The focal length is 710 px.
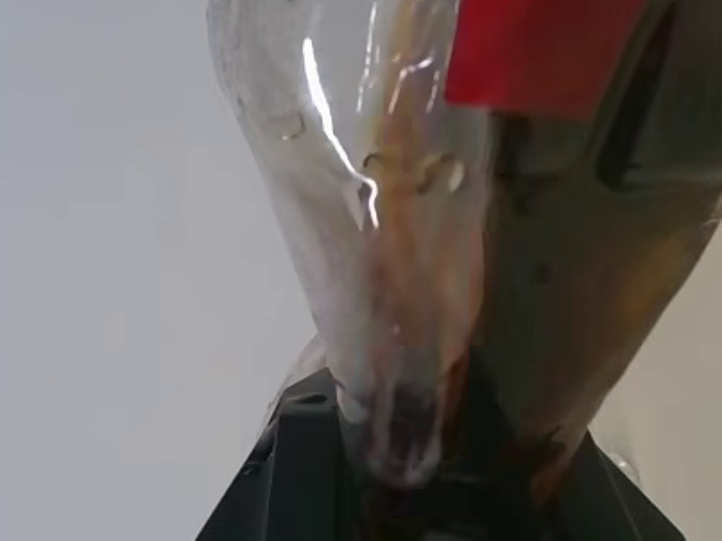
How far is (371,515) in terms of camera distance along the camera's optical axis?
69 millimetres

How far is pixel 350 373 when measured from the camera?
6.6cm

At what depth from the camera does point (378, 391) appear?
6.3cm

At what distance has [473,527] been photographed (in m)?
0.068

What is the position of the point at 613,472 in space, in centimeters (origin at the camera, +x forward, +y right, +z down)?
(7.3, 2.6, 2.1)

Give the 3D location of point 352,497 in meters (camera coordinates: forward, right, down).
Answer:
(0.069, -0.001, 0.023)

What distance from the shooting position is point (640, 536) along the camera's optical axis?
0.065 meters

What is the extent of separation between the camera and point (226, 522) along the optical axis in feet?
0.213

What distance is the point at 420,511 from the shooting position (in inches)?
2.61

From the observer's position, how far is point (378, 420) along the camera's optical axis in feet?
0.211

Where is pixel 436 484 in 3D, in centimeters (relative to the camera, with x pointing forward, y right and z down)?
(6.5, 0.7, 2.0)

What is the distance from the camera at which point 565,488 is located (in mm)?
69
